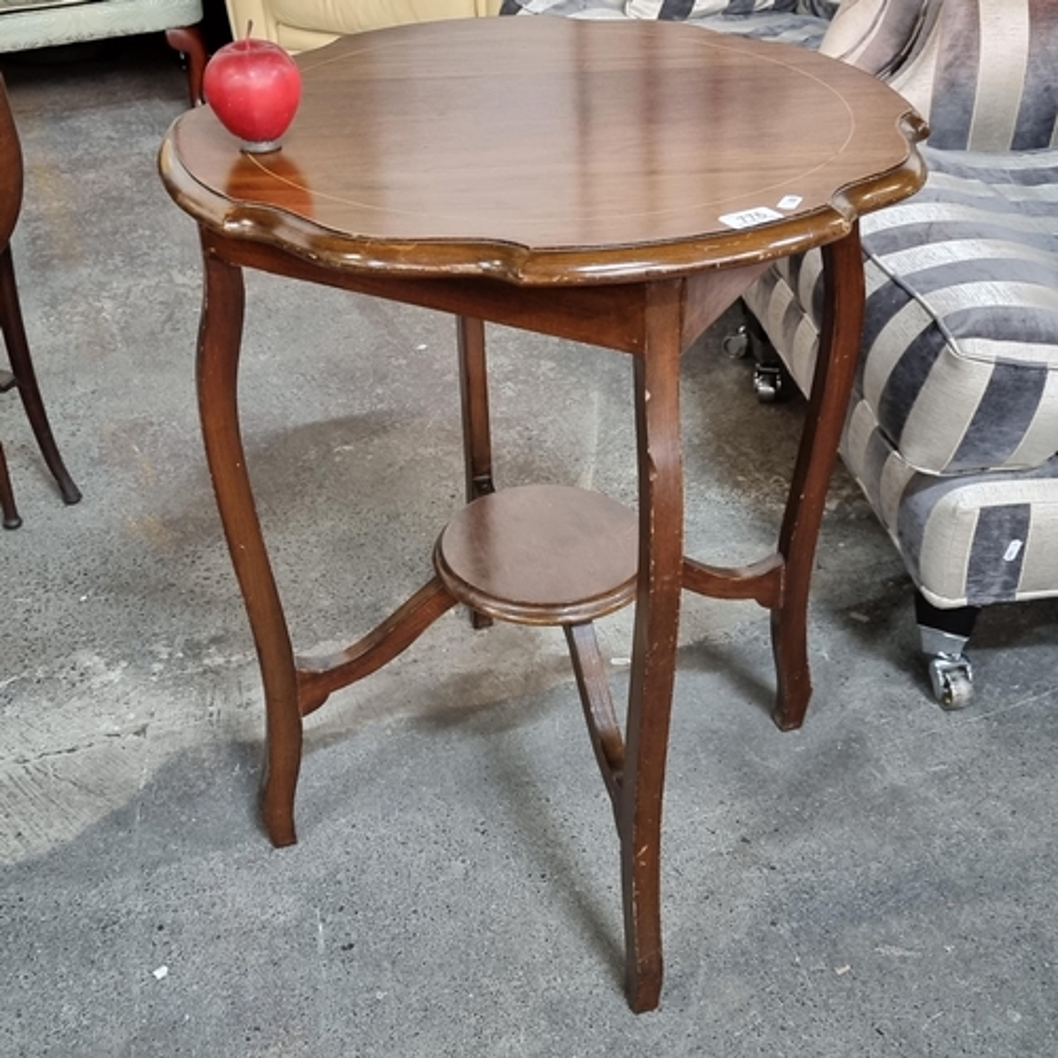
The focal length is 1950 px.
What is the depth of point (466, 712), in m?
2.052
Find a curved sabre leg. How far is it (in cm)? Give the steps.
Position in the image: (650, 644)
Endpoints: (637, 1012), (669, 282)
Apparent span = √((669 − 637)² + (1012 − 282)²) = 731 px
True span ≈ 57.7 cm
Depth = focal length × true span / apparent span = 1950 × 57.7 / 731 = 153.9 cm
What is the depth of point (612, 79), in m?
1.771
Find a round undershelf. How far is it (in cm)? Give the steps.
Position in the image: (540, 555)
Endpoints: (434, 555), (637, 555)
Apparent span = 637 − 434 = 203 px
True span ≈ 19.7 cm
Depth = focal length × true span / apparent span = 1950 × 19.7 / 203 = 189.2 cm
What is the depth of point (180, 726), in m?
2.043
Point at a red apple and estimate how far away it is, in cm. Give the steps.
Position in the image: (252, 92)
Endpoints: (240, 41), (269, 149)
Apparent span = √((269 − 240)² + (149 − 41)²) = 112 px
True span ≈ 8.9 cm
Depth = focal length × true span / apparent span = 1950 × 8.9 / 112 = 155.0 cm
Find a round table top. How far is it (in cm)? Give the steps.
Position in the image: (555, 151)
Endpoints: (161, 163), (923, 132)
Apparent span = √((923 − 161)² + (163 − 132)²) = 763 px
True span ≈ 61.6 cm
Depth = focal length × true span / apparent span = 1950 × 61.6 / 763 = 157.4 cm
